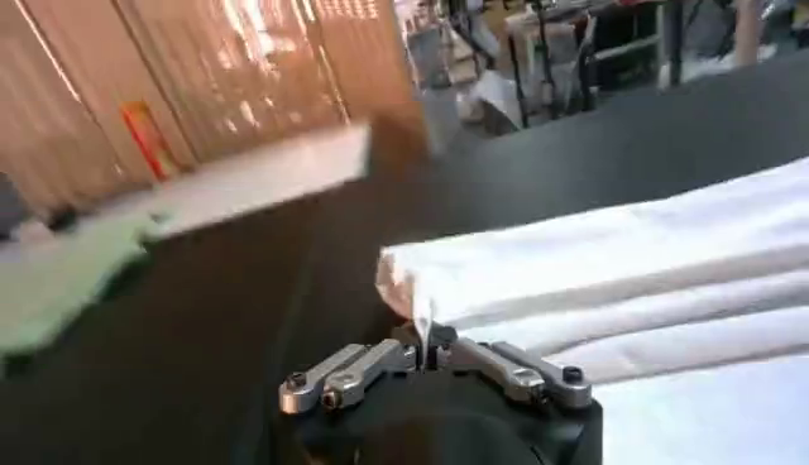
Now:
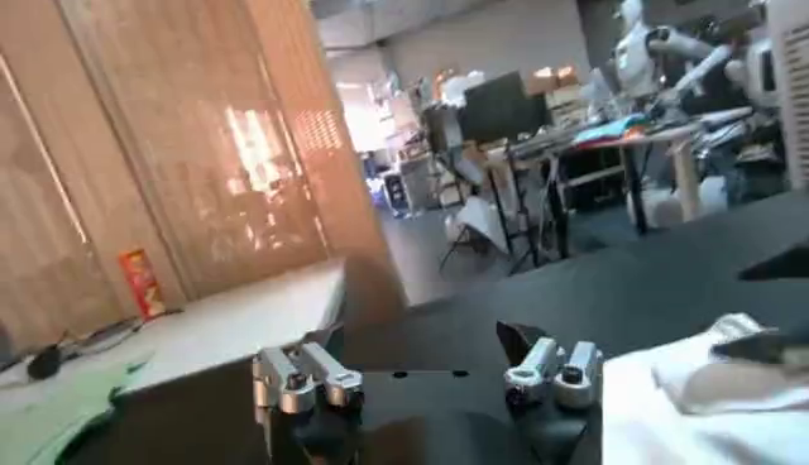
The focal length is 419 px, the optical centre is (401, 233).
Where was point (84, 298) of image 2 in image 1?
[89, 160]
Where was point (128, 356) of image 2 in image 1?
[149, 206]
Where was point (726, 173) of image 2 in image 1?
[778, 42]
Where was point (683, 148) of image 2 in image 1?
[751, 0]
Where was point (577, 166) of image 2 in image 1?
[605, 36]
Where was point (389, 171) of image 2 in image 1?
hidden
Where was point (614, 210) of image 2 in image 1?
[642, 85]
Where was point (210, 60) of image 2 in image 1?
out of view
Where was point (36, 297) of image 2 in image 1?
[38, 157]
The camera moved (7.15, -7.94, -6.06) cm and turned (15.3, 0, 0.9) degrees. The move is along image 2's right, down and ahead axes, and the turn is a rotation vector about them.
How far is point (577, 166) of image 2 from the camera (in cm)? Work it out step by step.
In image 1: (605, 36)
Lens distortion: small
Corrected for the turn = (605, 36) rotated by (-15.3, 0, -0.9) degrees = (586, 157)
Parallax in x = 586 − 577 = 9 px, too small to triangulate
Depth by eye ≈ 405.4 cm
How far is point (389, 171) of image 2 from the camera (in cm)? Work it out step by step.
In image 1: hidden, so can't triangulate
Depth by eye ≈ 634.5 cm
